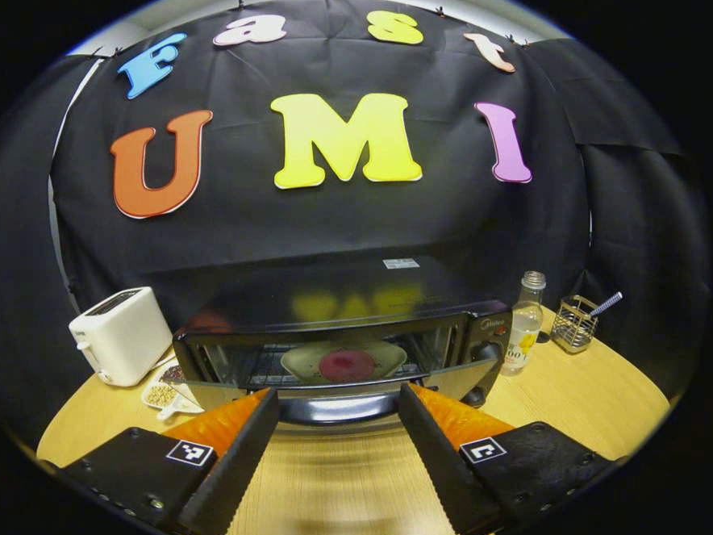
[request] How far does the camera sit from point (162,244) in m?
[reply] I'd estimate 0.473 metres.
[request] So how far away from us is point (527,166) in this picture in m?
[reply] 0.566 metres from the camera.
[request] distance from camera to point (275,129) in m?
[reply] I'd say 0.475 metres.
